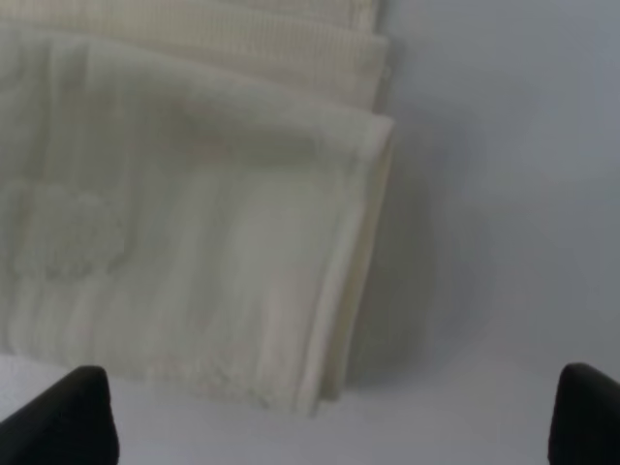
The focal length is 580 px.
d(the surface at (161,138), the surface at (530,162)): 113mm.
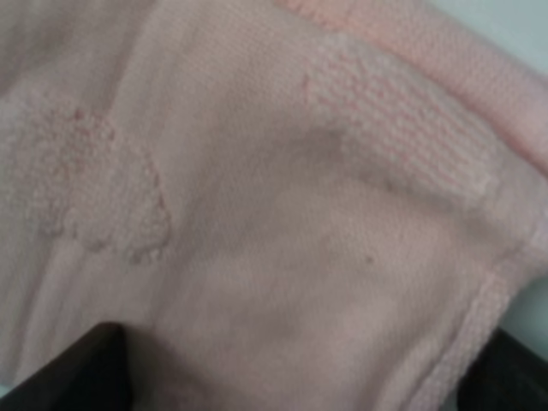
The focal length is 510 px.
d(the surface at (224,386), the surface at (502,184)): 72mm.
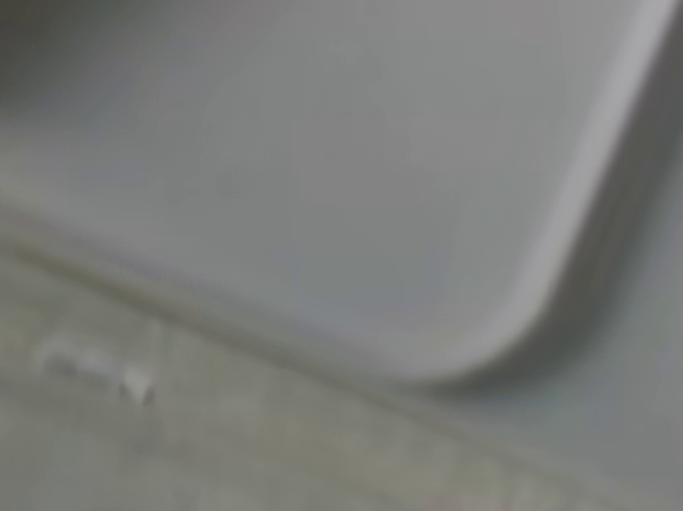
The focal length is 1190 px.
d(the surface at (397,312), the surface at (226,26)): 80mm.
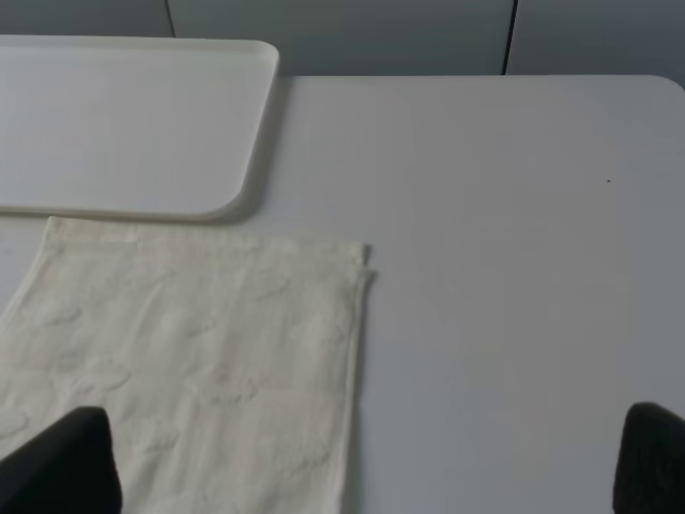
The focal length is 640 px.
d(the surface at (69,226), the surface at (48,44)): 288mm.
